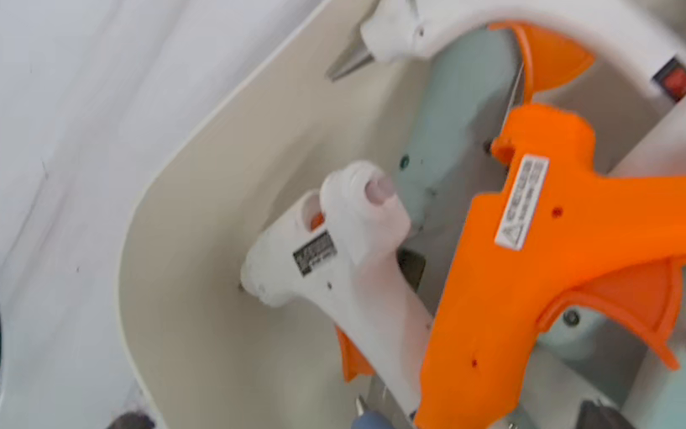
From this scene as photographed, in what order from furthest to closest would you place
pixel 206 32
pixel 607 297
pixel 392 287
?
1. pixel 206 32
2. pixel 392 287
3. pixel 607 297

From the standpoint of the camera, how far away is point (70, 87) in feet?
1.134

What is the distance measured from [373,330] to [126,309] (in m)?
0.104

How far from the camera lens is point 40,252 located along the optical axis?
342 mm

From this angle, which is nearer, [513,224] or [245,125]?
[513,224]

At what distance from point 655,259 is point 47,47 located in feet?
1.182

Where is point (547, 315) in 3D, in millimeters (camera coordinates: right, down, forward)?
(57, 25, 163)

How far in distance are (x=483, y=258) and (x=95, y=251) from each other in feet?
0.790

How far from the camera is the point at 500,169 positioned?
0.657 ft

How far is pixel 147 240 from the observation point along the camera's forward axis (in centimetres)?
23.6

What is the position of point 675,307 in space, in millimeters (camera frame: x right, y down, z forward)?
(86, 21, 152)

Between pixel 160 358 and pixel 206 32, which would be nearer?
pixel 160 358

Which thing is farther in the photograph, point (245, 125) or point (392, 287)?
point (245, 125)

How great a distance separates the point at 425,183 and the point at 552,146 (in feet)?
0.180

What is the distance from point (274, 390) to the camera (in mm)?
274

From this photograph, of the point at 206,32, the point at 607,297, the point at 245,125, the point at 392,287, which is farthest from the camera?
the point at 206,32

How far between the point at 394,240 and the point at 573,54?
0.086 metres

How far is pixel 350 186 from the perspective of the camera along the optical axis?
0.595 feet

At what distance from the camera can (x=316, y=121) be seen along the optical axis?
245 millimetres

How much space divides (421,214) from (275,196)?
0.087 m

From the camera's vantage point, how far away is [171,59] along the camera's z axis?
317 mm

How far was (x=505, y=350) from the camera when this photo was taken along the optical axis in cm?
16.2

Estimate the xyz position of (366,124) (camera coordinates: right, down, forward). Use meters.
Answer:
(0.012, -0.041, 0.262)
